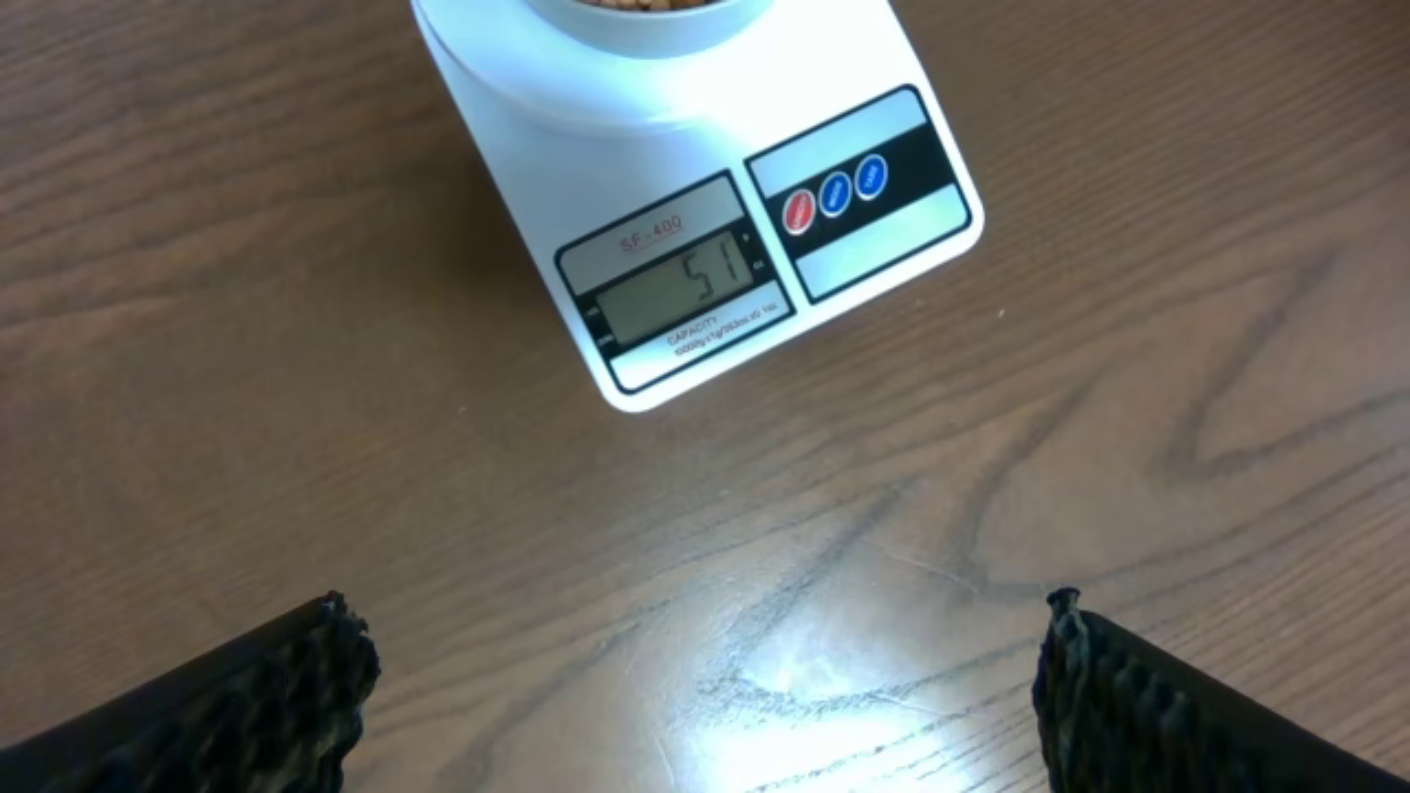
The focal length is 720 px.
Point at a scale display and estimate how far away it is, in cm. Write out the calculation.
Location: (701, 274)
Endpoints: (608, 323), (742, 256)
Size in pixels = √((742 − 608)² + (323 − 256)²) = 150 px
Actual size ≈ 5.2 cm
Depth = focal length × actual size ÷ size in pixels = 720 × 5.2 ÷ 150 = 25.0 cm
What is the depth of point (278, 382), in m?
0.26
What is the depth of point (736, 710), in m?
0.26
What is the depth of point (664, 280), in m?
0.25
